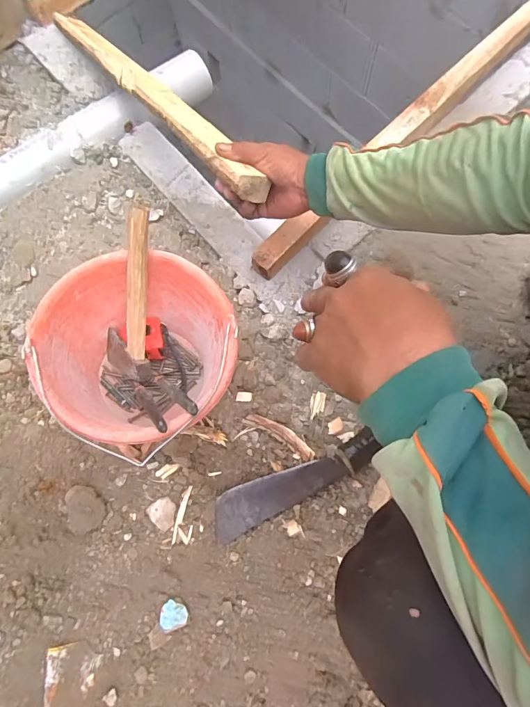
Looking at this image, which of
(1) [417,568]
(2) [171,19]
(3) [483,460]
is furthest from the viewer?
(2) [171,19]

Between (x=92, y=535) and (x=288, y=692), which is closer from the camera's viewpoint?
(x=288, y=692)

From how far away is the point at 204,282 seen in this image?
1.778 feet

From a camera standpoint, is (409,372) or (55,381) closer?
(409,372)

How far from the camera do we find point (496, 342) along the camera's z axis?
65.6cm

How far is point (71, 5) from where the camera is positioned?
814 mm

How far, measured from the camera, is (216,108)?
7.135 feet

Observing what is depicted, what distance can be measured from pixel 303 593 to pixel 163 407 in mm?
320

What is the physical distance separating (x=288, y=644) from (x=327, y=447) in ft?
0.839

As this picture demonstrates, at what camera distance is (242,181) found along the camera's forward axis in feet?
1.632

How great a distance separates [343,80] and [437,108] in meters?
0.914

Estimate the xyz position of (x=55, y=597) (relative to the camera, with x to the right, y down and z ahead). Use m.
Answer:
(-0.250, 0.290, 0.493)

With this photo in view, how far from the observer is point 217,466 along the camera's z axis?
60.6cm

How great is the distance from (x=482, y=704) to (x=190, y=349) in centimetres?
53.8

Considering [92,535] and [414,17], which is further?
[414,17]

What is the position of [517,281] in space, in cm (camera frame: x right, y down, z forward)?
(41.3, -11.8, 67.7)

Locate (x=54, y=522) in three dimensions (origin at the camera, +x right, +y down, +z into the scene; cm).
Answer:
(-27.7, 22.2, 54.5)

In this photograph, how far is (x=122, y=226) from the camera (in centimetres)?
71.2

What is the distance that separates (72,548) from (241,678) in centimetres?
25.5

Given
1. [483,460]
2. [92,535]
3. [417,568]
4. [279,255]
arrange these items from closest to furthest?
[483,460]
[417,568]
[92,535]
[279,255]

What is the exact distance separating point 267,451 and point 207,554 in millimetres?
159

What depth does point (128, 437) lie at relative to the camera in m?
0.456

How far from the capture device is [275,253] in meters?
0.638
